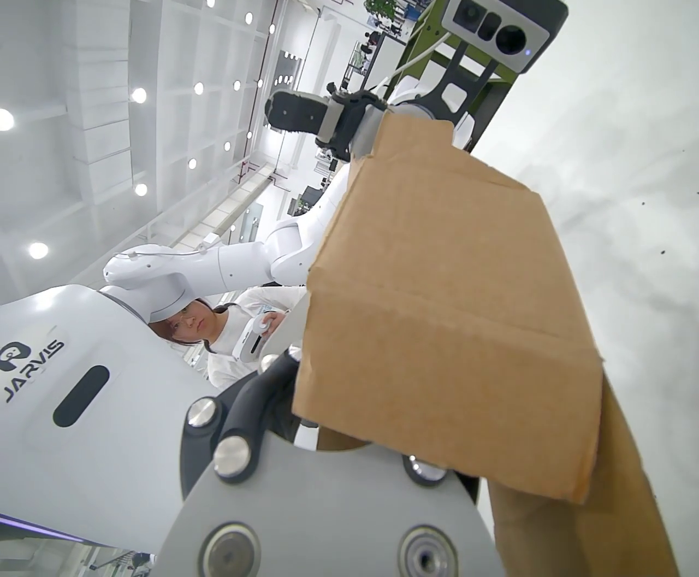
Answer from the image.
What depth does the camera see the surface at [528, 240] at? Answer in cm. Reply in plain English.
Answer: From the lens, the surface at [528, 240] is about 7.7 cm away.
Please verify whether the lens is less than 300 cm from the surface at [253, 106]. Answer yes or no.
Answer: No
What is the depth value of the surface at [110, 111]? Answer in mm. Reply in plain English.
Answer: Seen from the camera, the surface at [110, 111] lies at a depth of 3338 mm.
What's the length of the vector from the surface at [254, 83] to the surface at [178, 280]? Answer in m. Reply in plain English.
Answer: The surface at [254, 83] and the surface at [178, 280] are 7.102 m apart.
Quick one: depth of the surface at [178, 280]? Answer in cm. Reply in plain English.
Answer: The surface at [178, 280] is at a depth of 47.8 cm.
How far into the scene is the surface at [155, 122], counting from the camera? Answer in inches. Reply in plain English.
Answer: From where the picture was taken, the surface at [155, 122] is about 152.8 in away.
